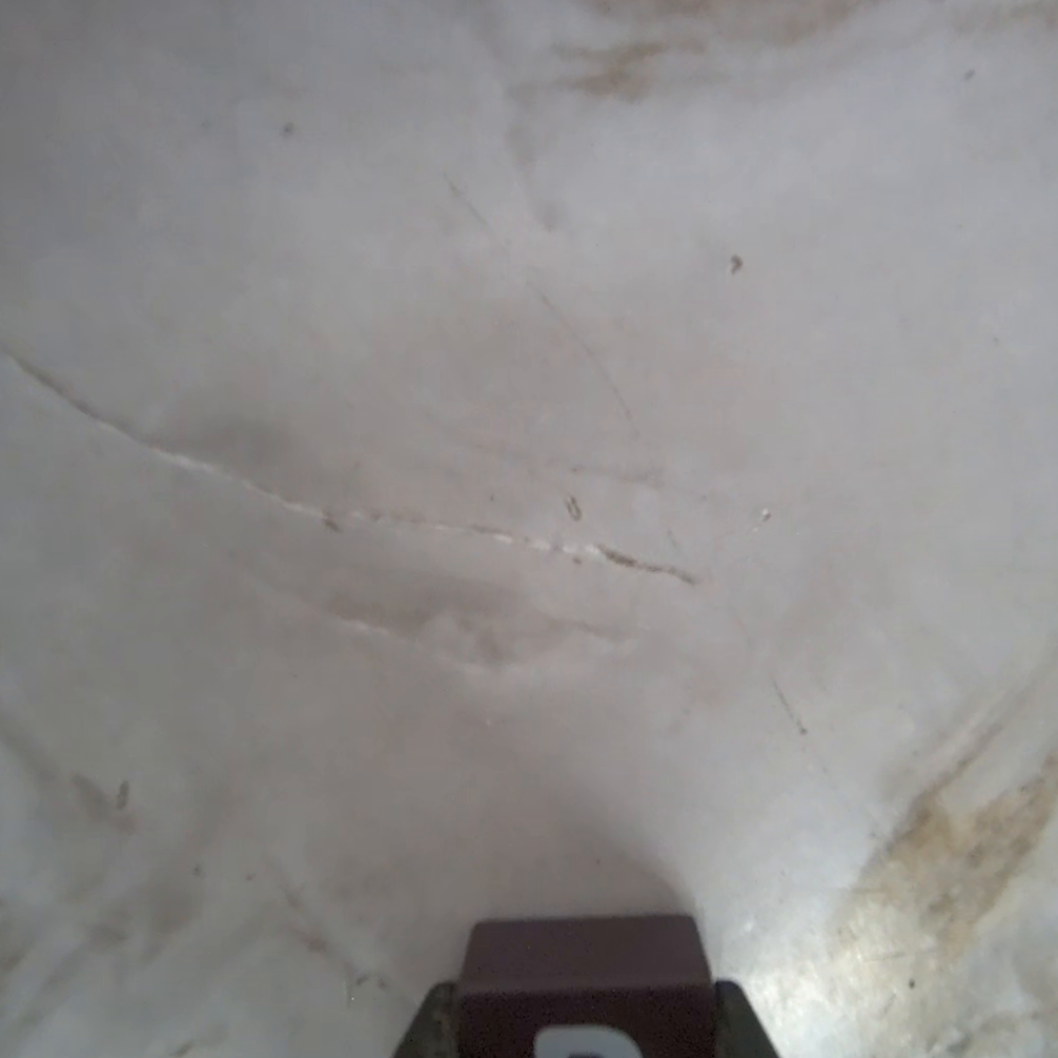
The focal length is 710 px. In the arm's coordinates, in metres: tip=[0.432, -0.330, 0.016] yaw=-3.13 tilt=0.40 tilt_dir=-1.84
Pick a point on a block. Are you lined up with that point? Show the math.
Block: at (583, 995)
Going straight down, the gripper lands at: (597, 1015)
Offset right in the image ≈ -0.003 m
Offset up in the image ≈ 0.011 m
Image right, in the arm's axes = (cos(yaw), sin(yaw)) = (cos(-3.13), sin(-3.13)) = (-1.000, -0.012)
Image up, in the arm's axes = (-sin(yaw), cos(yaw)) = (0.012, -1.000)
Move = offset right * image right + offset up * image up = -0.003 * (-1.000, -0.012) + 0.011 * (0.012, -1.000) = (0.003, -0.011) m
Goal = tip + move = (0.432, -0.330) + (0.003, -0.011) = (0.435, -0.341) m
Distance to move = sqrt(0.003^2 + (-0.011)^2) = 0.011 m
Lined up (within 0.02 m)? 0.011 < 0.02, so yes
